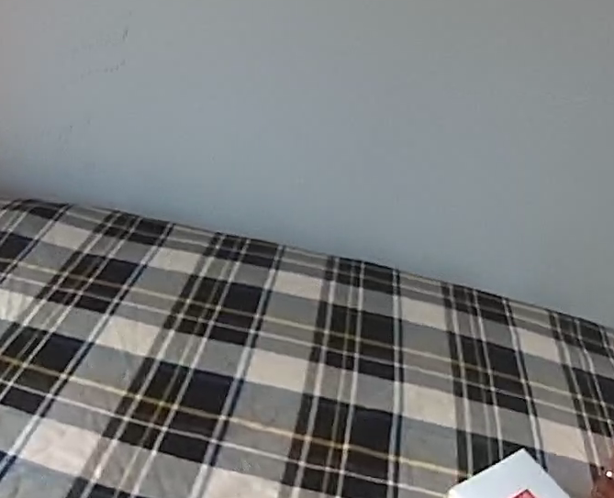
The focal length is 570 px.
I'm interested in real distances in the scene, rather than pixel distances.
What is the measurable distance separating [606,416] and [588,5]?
22.0cm

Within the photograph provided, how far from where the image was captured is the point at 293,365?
0.24 metres

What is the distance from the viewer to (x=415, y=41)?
29.6 cm

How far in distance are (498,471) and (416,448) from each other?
4.5 cm

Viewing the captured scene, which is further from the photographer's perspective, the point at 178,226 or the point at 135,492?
the point at 178,226

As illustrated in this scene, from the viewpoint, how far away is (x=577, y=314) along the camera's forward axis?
1.124 feet

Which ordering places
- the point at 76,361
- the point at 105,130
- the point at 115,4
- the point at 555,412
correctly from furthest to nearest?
the point at 105,130 → the point at 115,4 → the point at 555,412 → the point at 76,361

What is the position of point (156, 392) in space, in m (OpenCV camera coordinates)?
(-0.060, 0.057, 0.214)

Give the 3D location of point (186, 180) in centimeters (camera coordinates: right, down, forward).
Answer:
(-7.3, -4.4, 34.4)

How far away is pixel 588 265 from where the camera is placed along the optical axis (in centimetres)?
33.0

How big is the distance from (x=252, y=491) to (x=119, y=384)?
73mm

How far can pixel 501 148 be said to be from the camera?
31.3 centimetres

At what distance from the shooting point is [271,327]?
0.26m

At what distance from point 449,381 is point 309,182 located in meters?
0.15

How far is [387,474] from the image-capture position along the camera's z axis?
198 mm

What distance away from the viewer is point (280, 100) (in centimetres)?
32.0

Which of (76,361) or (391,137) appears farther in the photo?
(391,137)

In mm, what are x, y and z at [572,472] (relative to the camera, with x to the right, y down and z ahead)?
(122, 90, 215)

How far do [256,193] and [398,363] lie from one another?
0.465 feet

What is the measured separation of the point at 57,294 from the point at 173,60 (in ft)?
0.51

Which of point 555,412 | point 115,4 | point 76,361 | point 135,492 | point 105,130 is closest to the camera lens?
point 135,492

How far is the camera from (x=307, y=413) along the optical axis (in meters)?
0.22
